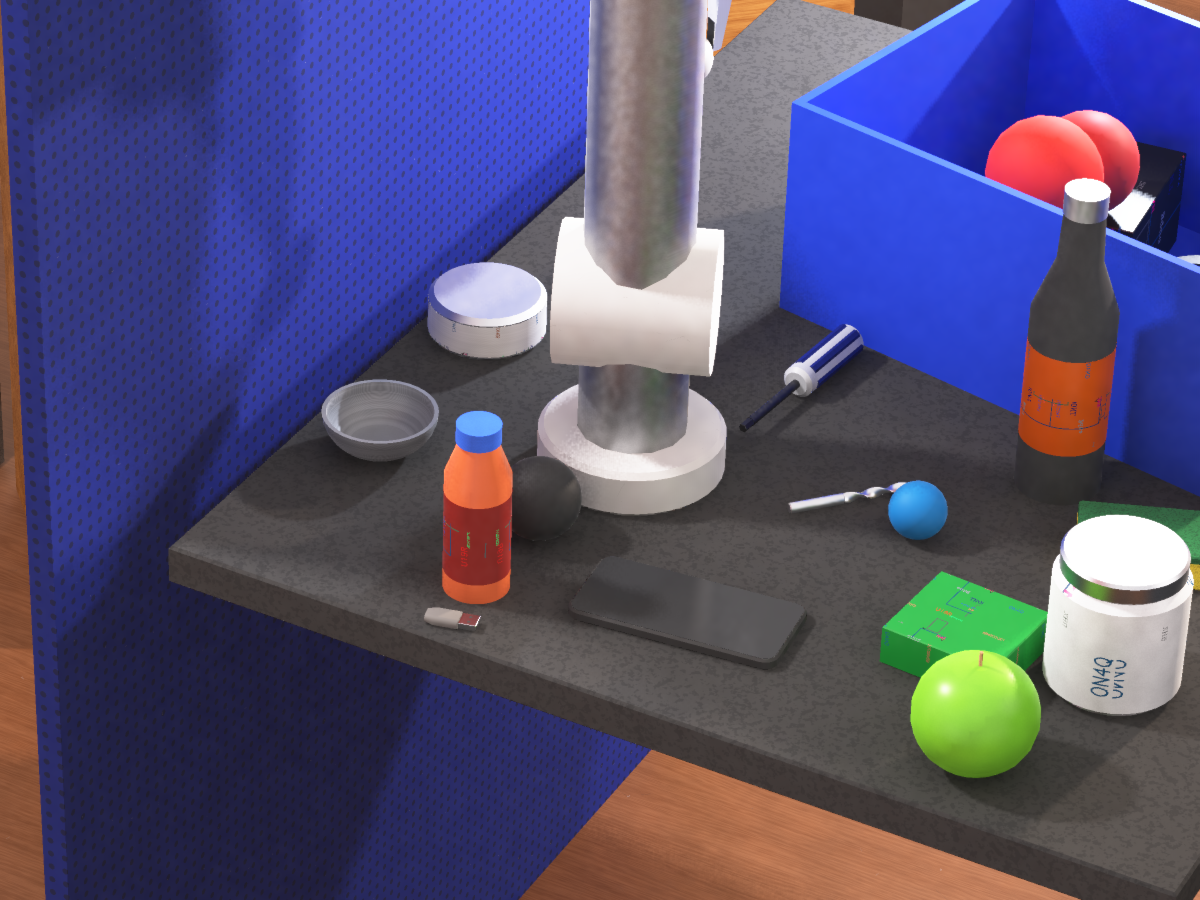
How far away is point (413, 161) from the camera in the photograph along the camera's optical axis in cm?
332.9

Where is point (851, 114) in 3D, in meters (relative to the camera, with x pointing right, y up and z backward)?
(0.181, 0.241, -3.203)

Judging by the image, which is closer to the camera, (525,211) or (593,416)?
(593,416)

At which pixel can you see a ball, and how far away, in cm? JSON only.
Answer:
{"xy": [917, 510], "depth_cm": 297.2}

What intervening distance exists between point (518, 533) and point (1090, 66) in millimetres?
661

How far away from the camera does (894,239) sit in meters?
3.138

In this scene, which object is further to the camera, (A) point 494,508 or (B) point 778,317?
(B) point 778,317

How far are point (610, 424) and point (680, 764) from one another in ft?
3.787

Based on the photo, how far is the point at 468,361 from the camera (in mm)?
3168

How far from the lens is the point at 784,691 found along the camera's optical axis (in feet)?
9.355

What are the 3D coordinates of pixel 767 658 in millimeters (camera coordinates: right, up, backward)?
(108, -134, -2867)

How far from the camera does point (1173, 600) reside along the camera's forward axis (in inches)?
110.26

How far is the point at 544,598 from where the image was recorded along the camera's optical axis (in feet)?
9.609

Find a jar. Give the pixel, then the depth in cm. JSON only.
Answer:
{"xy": [1118, 615], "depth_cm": 279.0}

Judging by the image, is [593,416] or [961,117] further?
[961,117]

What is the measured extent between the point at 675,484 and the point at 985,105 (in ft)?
1.672

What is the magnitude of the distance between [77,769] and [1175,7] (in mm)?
2612

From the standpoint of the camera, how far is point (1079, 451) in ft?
9.892

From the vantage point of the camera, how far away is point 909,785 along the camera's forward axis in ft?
9.100
